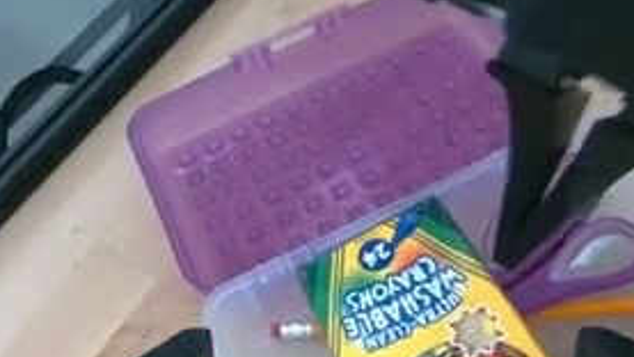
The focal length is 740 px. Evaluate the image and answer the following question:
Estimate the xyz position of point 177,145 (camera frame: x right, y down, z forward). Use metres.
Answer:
(-0.077, -0.018, 0.414)

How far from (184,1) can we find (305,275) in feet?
0.84

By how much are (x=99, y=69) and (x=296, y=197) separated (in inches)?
6.70

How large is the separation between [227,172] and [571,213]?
0.660ft

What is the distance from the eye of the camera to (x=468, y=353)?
0.28 meters

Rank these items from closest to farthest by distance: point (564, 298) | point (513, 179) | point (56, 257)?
point (513, 179), point (564, 298), point (56, 257)

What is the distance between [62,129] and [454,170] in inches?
9.36

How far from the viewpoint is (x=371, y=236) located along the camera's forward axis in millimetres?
320

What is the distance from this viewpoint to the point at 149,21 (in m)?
0.50

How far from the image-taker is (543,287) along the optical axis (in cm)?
31.9

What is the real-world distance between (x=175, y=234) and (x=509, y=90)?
203 mm

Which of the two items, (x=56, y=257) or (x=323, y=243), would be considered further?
(x=56, y=257)

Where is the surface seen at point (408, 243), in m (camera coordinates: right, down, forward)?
(0.039, 0.028, 0.311)

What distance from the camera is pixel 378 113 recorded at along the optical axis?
410 millimetres

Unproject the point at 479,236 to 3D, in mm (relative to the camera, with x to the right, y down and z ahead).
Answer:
(76, 28, 345)

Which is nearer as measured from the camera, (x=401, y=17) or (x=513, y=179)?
(x=513, y=179)

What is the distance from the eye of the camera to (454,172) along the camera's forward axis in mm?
380

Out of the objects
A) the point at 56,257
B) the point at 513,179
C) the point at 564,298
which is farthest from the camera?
the point at 56,257

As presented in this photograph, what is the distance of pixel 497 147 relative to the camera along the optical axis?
0.38 meters

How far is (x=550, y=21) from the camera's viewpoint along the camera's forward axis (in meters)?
0.19

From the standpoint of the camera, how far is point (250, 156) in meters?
0.41

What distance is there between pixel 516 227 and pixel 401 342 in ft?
0.21
